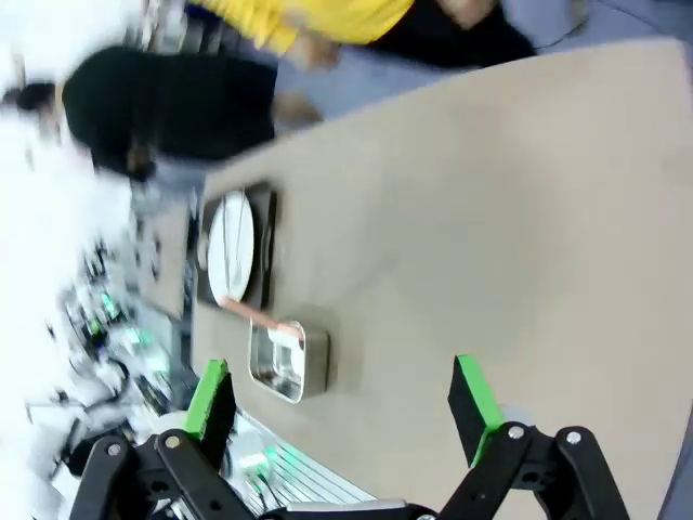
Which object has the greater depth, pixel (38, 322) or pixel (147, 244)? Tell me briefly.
Farther: pixel (38, 322)
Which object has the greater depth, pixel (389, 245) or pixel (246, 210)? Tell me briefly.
Farther: pixel (246, 210)
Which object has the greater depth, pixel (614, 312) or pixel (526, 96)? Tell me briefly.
Farther: pixel (526, 96)
